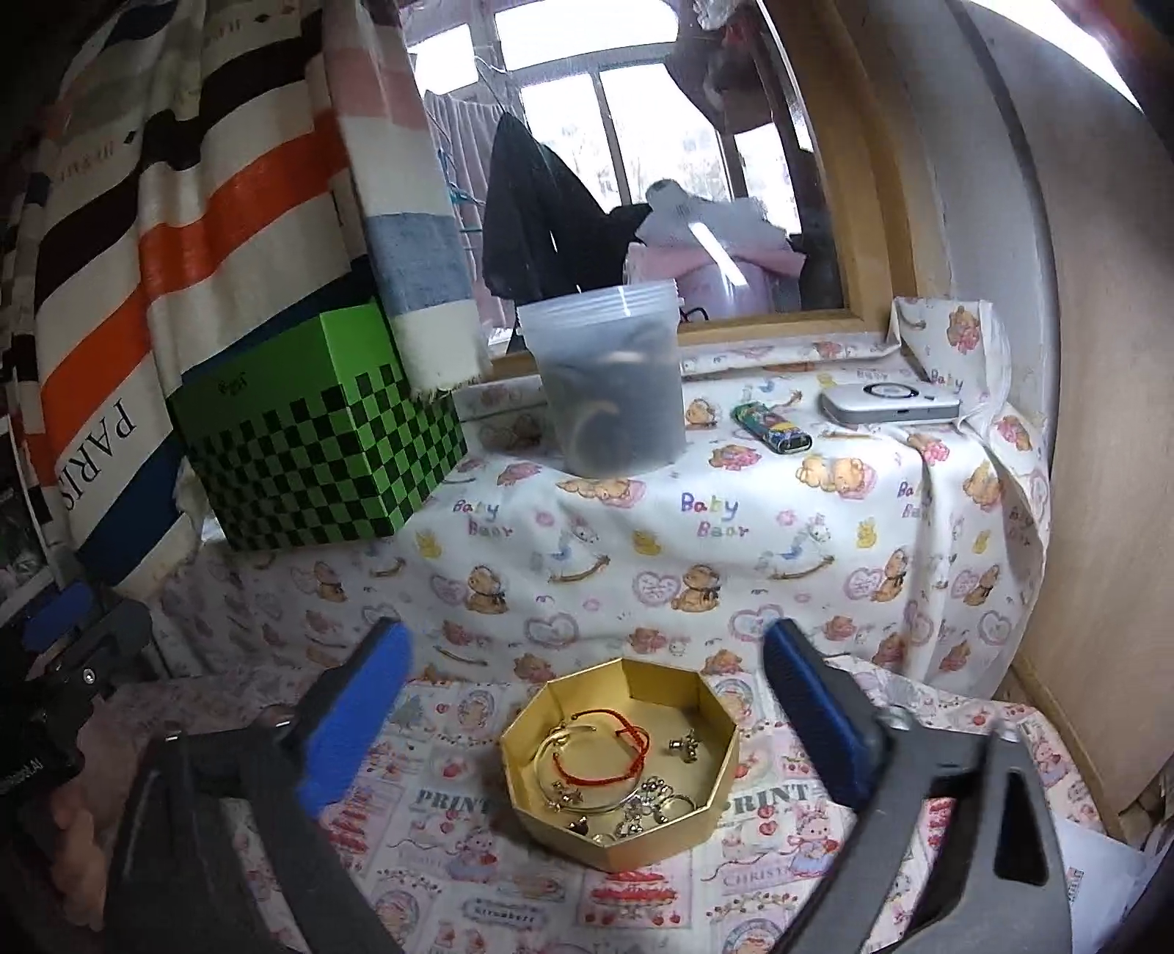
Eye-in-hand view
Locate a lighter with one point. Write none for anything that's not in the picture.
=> <771, 430>
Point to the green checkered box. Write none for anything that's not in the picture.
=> <323, 456>
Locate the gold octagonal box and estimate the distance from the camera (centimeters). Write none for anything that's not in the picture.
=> <698, 789>, 19.9 cm
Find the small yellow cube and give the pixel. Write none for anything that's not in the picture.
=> none
